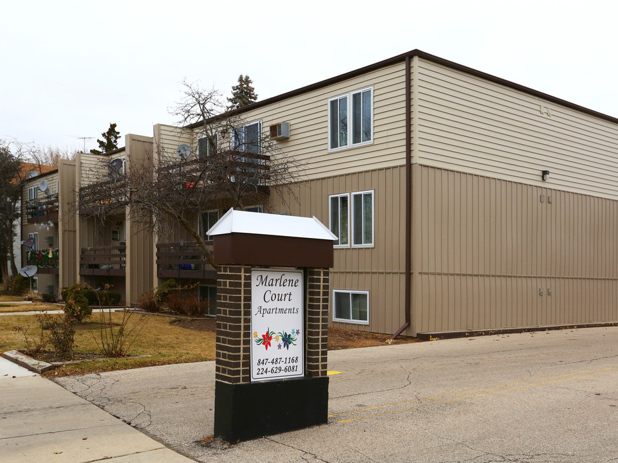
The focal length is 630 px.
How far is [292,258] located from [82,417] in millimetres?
3101

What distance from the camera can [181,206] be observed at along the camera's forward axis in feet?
57.6

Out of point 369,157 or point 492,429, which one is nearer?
point 492,429

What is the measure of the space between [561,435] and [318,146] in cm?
1301

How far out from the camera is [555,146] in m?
19.7

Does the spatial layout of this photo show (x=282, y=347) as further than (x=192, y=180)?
No

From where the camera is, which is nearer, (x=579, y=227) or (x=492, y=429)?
(x=492, y=429)

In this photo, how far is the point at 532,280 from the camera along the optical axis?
18.6 metres

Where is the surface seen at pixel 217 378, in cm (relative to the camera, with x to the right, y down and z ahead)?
(-95, 153, 659)

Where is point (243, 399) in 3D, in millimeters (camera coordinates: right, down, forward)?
(-655, 1687, 6351)

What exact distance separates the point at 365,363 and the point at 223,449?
577 centimetres

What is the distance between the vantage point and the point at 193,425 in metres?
6.93

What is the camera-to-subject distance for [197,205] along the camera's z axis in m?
17.7

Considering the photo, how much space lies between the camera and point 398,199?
16.1 meters

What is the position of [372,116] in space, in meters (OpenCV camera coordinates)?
(1.69, -3.06, 16.82)

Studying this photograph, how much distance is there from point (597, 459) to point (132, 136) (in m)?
21.1

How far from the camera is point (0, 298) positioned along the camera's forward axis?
28.2m

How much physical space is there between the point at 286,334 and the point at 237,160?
11.5 meters

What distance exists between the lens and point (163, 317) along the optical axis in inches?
759

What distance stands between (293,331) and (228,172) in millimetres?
10428

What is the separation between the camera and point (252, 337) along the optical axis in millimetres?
6521

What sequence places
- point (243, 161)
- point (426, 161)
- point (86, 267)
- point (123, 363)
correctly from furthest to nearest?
point (86, 267)
point (243, 161)
point (426, 161)
point (123, 363)

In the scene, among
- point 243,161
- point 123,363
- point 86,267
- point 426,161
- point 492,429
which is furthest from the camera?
point 86,267
